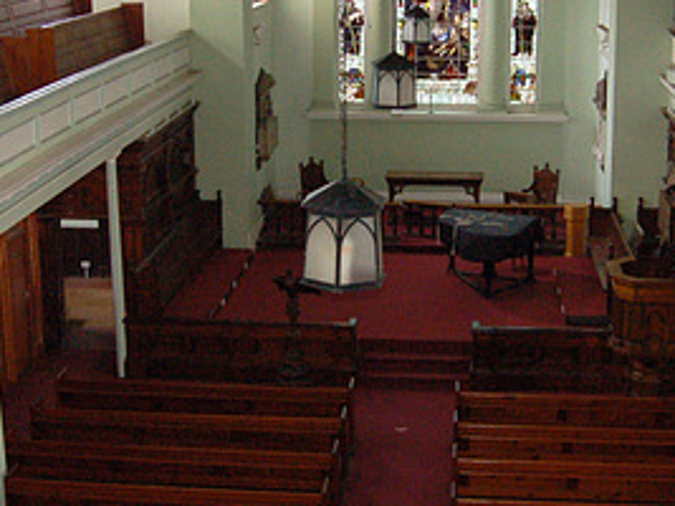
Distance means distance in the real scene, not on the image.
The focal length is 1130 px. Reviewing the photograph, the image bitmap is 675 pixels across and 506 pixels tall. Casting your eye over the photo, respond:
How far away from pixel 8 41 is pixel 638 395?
756 cm

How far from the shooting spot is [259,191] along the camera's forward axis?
17551mm

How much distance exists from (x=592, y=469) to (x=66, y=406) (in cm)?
532

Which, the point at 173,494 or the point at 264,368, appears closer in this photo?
the point at 173,494

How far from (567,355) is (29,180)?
6160mm

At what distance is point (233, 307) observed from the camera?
14981 mm

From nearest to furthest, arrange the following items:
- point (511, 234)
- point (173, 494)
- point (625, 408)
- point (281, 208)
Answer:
point (173, 494)
point (625, 408)
point (511, 234)
point (281, 208)

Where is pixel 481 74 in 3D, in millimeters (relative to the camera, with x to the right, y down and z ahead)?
(2385, -2946, 18456)

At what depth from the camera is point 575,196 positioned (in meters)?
18.7

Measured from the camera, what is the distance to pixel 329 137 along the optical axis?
18.9m

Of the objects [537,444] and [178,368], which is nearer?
[537,444]

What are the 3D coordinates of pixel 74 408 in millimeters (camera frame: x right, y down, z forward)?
(-2576, 1509, 11400)

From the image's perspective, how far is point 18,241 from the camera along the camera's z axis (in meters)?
13.7

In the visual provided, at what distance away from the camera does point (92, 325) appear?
47.7 feet

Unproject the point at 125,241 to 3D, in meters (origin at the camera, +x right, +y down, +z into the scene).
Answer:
(-2.66, -0.16, 14.35)

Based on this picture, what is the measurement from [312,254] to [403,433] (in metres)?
4.91

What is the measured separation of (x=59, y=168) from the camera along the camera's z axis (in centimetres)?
1080

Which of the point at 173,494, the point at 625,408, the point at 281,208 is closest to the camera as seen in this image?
the point at 173,494

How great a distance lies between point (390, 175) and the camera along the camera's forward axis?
18.5 meters

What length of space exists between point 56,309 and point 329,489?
5995 mm

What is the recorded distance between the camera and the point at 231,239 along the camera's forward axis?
17116 millimetres

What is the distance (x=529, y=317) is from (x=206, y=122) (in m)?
5.57

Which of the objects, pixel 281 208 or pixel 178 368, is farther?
pixel 281 208
